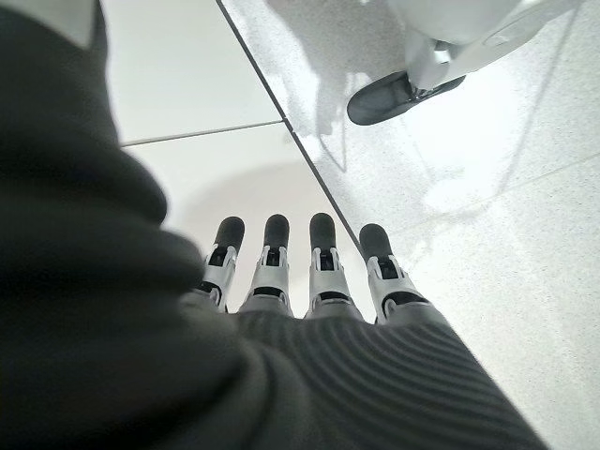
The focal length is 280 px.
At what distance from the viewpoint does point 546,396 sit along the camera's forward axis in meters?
0.50

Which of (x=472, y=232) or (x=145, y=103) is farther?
(x=472, y=232)

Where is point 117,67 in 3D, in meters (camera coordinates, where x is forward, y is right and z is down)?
(0.214, -0.123, -0.124)

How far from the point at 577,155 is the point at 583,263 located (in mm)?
170

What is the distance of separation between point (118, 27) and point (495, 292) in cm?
63.3

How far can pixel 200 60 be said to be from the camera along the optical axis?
314mm

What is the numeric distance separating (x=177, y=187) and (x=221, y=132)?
0.11m

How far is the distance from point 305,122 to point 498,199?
339mm

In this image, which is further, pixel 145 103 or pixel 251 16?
pixel 251 16

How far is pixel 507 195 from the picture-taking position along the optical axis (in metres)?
0.43

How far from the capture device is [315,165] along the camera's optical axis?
521 millimetres

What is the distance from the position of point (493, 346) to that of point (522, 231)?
222 mm

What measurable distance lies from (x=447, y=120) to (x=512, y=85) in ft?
0.29

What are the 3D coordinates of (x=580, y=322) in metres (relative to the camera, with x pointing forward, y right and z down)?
(0.447, 0.503, 0.158)

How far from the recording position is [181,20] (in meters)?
0.32

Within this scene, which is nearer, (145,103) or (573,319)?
(145,103)

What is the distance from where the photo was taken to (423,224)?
0.49 metres

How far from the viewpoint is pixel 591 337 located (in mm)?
447

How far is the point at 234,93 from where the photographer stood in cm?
34.9

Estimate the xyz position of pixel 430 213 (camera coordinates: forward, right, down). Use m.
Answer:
(0.480, 0.265, -0.025)

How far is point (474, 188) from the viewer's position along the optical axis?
1.467 ft
